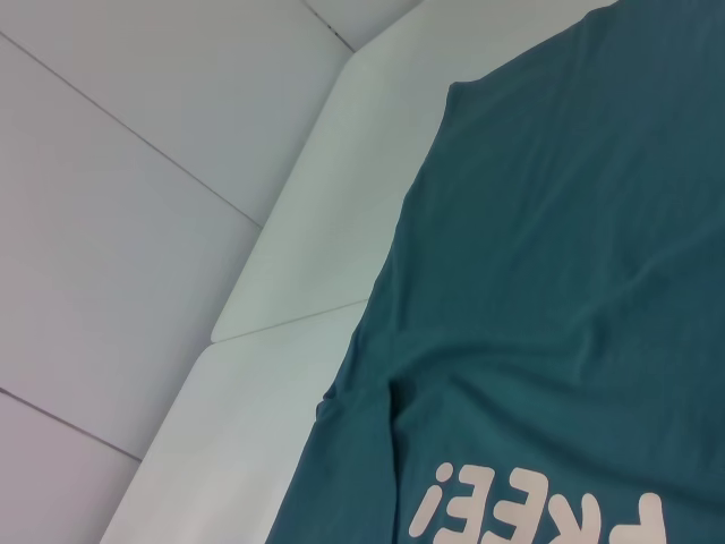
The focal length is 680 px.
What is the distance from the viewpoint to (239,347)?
33.24 inches

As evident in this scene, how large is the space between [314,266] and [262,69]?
0.444 meters

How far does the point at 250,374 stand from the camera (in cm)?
77.3

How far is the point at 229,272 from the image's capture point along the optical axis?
3.339ft

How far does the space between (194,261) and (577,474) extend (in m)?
0.722

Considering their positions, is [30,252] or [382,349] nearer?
[382,349]

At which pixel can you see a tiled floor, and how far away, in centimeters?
[102,227], 90.3 centimeters

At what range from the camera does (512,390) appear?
441 millimetres

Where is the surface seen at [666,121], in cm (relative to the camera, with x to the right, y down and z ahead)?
(20.5, -10.6, 47.7)

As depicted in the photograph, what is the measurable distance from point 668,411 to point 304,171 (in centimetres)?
78.3

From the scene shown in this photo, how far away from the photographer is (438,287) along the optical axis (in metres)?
0.570

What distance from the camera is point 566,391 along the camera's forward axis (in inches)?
16.03

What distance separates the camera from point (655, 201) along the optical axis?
44.1 cm

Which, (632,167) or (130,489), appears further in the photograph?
(130,489)

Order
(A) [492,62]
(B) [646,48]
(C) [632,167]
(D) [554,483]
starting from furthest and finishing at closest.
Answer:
1. (A) [492,62]
2. (B) [646,48]
3. (C) [632,167]
4. (D) [554,483]

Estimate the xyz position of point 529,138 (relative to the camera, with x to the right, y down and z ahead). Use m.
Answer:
(0.139, -0.118, 0.597)

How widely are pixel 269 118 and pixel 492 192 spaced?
1.963ft

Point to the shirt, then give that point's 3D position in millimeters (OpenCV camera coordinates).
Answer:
(566,262), at (136, -9, 472)

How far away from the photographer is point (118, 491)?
880 mm
